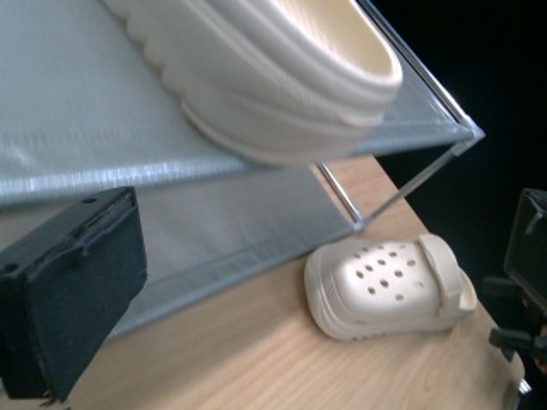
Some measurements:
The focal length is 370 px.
[INFO] pixel (378, 253) depth (from camera) (inches): 15.2
[INFO] real distance pixel (135, 306) to pixel (482, 64) (inches): 45.0
[INFO] pixel (407, 228) vs pixel (482, 64) farther: pixel (482, 64)
[INFO] farther target (pixel (417, 313), pixel (135, 306)): pixel (417, 313)
[INFO] pixel (134, 347) depth estimate (inches): 11.0
